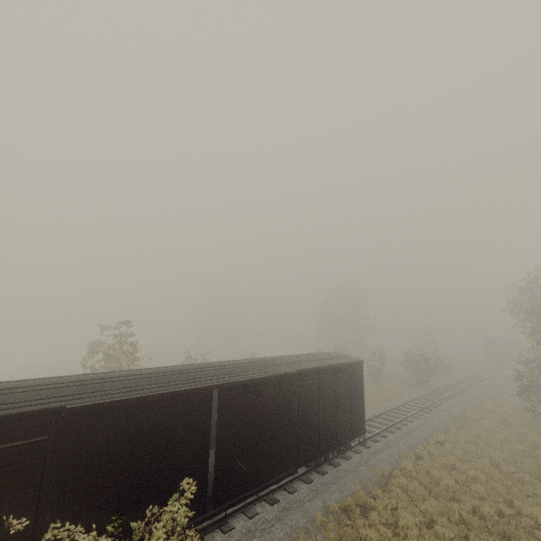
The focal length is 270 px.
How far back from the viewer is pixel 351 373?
13703mm

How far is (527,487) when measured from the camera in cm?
1202

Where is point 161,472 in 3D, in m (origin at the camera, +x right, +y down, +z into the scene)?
(-2.86, 5.26, 7.06)

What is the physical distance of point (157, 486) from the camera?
696 centimetres

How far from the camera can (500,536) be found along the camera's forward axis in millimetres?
9258

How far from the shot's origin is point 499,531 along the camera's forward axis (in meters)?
9.27

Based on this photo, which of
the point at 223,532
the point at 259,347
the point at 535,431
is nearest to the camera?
the point at 223,532

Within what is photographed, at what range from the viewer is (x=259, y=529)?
898cm

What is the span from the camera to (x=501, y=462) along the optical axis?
14.6 metres

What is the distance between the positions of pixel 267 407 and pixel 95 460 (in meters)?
5.33

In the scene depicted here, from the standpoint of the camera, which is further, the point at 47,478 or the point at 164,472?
the point at 164,472

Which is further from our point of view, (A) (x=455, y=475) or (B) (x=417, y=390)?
(B) (x=417, y=390)

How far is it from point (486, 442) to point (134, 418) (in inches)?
815

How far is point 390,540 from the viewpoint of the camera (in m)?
9.23

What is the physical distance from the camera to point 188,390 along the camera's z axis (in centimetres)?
767

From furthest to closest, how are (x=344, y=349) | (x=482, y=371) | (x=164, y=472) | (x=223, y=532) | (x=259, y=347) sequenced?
(x=259, y=347) → (x=482, y=371) → (x=344, y=349) → (x=223, y=532) → (x=164, y=472)

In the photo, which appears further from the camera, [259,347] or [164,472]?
[259,347]

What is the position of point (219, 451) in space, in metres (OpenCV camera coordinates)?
(-1.56, 5.53, 8.25)

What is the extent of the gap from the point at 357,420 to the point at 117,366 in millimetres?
14520
